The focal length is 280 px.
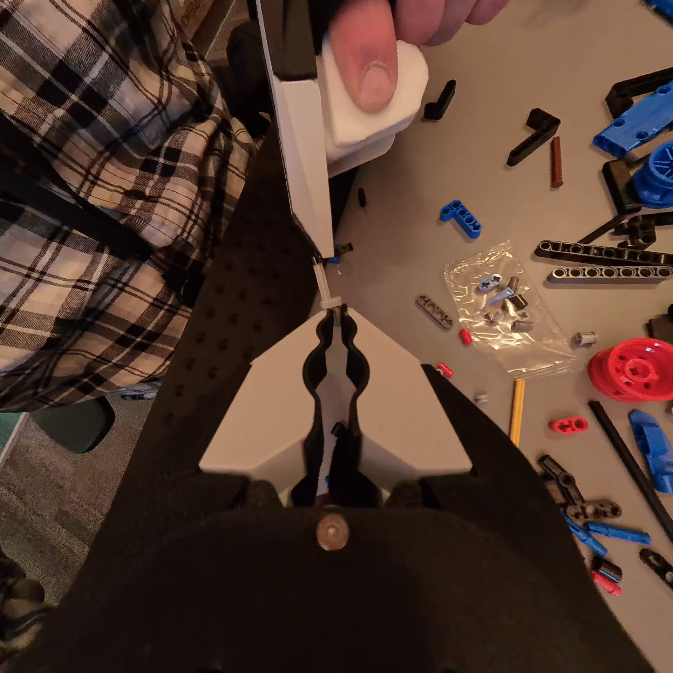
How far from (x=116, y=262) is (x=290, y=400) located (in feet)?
0.63

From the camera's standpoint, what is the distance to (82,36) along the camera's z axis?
0.15m

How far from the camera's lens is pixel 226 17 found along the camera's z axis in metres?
1.66

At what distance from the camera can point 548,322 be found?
0.17 meters

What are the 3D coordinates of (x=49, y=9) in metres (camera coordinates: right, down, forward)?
(-0.147, -0.168, 0.145)

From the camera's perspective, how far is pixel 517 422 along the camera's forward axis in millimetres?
160

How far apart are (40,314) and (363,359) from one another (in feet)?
0.68

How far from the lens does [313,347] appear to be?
10.2 centimetres

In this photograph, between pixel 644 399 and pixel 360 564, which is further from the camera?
pixel 644 399

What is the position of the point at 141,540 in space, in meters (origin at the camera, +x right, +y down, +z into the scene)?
(-0.036, 0.037, 0.051)

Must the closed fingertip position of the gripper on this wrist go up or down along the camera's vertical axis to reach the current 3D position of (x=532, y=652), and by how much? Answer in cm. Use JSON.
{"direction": "down", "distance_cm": 5.7}

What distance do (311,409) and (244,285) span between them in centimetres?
17.0

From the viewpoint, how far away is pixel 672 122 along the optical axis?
176mm

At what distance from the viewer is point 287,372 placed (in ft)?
0.30

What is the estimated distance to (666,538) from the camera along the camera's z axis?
5.27 inches

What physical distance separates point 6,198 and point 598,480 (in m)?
0.35

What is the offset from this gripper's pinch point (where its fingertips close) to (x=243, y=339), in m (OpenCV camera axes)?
(-0.070, 0.017, 0.057)

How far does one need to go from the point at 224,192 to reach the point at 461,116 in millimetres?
208

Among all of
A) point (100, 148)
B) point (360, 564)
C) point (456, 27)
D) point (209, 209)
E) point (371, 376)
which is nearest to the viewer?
point (360, 564)

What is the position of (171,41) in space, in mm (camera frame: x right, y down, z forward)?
(-119, -213, 204)

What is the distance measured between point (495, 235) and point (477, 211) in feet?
0.07

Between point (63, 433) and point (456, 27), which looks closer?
point (456, 27)

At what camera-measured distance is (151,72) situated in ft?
0.62

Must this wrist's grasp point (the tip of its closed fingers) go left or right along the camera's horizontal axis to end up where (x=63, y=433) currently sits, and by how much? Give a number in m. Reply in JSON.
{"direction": "left", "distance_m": 0.371}

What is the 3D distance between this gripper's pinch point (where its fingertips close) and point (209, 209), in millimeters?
154

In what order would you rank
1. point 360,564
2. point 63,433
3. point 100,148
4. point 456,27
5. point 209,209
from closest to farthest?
1. point 360,564
2. point 456,27
3. point 100,148
4. point 209,209
5. point 63,433

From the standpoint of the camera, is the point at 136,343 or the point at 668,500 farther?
the point at 136,343
